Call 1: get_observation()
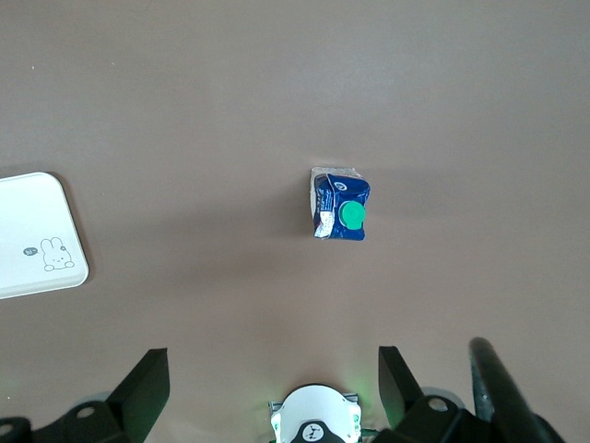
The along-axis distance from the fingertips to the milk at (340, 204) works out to 11 inches.
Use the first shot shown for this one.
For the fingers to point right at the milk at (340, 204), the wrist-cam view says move up.
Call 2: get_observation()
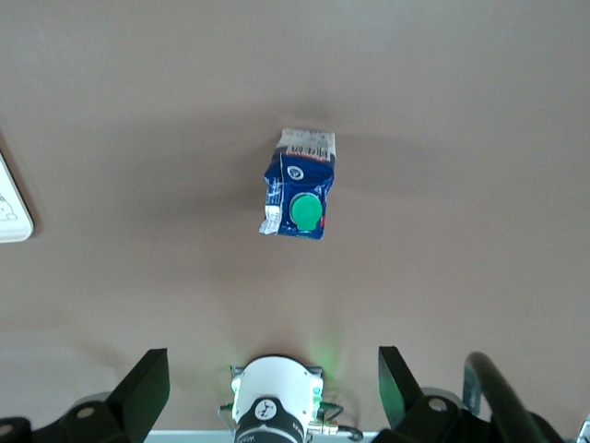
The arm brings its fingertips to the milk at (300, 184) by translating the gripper 1 inch to the right, 3 inches up and 8 inches forward.
